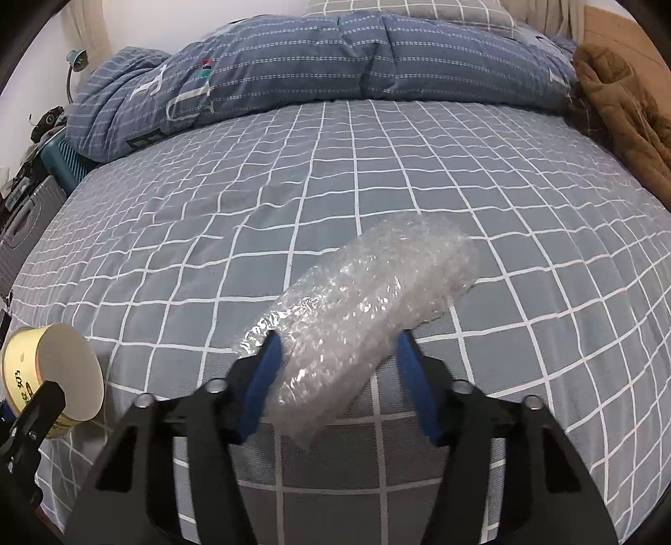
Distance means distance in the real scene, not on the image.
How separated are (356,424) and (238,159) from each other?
35.7 centimetres

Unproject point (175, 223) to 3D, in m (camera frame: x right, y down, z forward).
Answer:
(-0.183, -0.055, 0.239)

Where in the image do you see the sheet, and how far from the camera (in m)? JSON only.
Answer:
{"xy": [377, 167], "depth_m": 0.263}

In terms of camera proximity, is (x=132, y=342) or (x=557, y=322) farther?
(x=132, y=342)

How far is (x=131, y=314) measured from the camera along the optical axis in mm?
164

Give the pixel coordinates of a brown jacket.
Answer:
(620, 100)

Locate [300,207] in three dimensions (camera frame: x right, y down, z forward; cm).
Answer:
(-3.6, -5.9, 22.4)

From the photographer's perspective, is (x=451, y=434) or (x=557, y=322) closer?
(x=451, y=434)

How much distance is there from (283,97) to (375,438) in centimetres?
58.9

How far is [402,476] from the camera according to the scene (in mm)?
91

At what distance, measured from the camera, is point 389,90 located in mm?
445

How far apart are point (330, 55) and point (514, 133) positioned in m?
0.381

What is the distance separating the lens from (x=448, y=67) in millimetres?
382

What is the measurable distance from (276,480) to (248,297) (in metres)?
0.114

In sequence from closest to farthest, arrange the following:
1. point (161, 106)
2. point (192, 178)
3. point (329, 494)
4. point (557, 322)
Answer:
1. point (329, 494)
2. point (557, 322)
3. point (192, 178)
4. point (161, 106)

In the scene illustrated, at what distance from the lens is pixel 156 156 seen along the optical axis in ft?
1.452

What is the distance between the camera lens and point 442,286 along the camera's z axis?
0.442ft

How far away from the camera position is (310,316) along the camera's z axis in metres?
0.124

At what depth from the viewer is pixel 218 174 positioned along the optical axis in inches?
11.91
